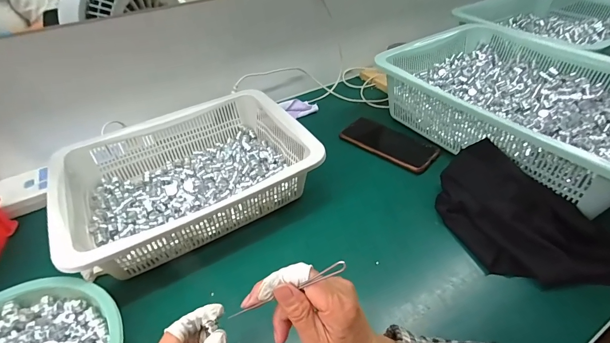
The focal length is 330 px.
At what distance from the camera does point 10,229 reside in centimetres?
47.9

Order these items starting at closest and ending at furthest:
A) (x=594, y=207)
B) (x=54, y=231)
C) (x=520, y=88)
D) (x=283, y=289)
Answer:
1. (x=283, y=289)
2. (x=54, y=231)
3. (x=594, y=207)
4. (x=520, y=88)

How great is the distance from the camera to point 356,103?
0.715 meters

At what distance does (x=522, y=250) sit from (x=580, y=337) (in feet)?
0.335

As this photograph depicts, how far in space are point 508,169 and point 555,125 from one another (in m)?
0.215

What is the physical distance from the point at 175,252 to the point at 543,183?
1.614ft

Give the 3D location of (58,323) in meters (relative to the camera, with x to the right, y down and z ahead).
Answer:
(-0.247, 0.152, 0.334)

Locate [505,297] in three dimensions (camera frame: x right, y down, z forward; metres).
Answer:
(0.238, 0.148, 0.394)

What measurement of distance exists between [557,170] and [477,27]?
1.455 feet

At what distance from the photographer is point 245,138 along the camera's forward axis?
0.584m

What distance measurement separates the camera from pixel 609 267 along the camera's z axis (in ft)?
1.272

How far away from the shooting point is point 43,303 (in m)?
0.348

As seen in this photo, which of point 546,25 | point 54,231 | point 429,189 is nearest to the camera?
point 54,231

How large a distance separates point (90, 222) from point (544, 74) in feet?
2.694

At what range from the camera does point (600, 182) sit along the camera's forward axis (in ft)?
1.264

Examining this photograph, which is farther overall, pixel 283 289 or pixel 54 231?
pixel 54 231

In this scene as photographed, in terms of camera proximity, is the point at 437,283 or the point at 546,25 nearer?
the point at 437,283

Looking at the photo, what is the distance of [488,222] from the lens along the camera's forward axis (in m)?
0.428

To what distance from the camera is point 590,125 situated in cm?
55.3

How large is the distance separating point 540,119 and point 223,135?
0.544 m

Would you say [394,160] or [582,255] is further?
[394,160]

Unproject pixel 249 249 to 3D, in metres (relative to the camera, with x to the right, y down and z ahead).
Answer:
(-0.079, 0.112, 0.475)

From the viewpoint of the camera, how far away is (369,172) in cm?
54.1
